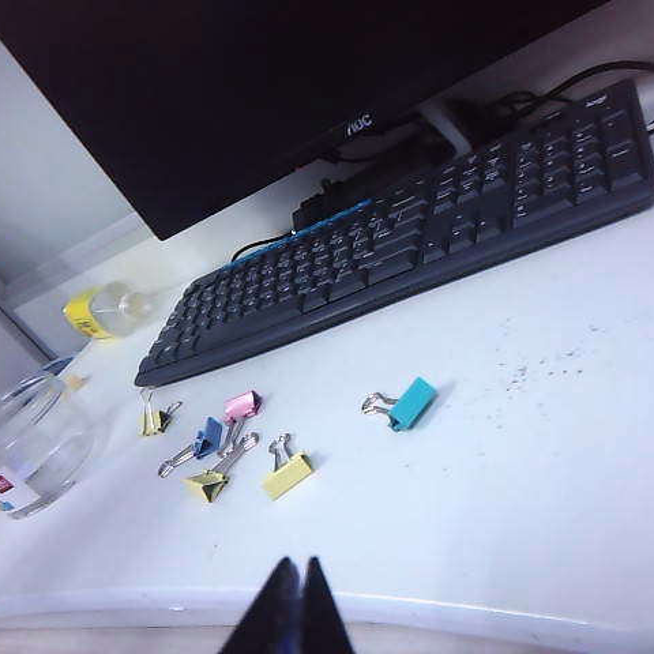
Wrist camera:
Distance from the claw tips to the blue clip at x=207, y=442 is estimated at 32 cm.
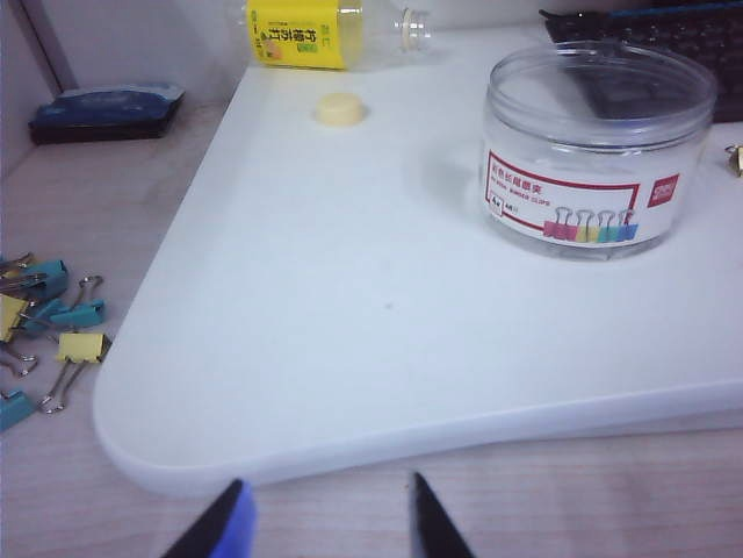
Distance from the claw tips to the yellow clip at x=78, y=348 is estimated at 26 cm.
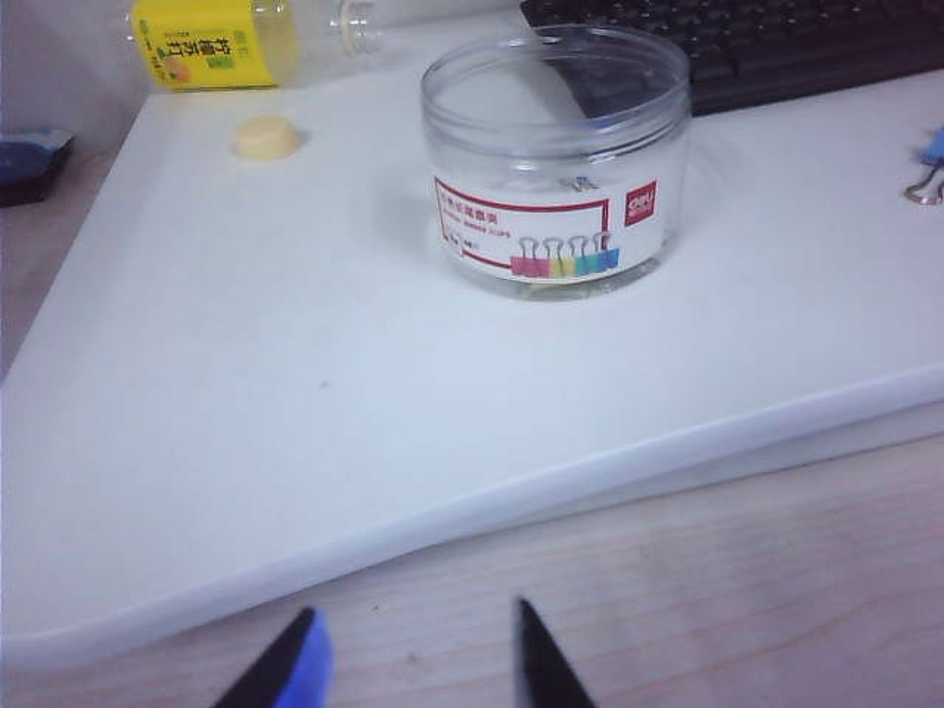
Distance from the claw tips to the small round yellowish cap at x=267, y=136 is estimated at 33 cm.
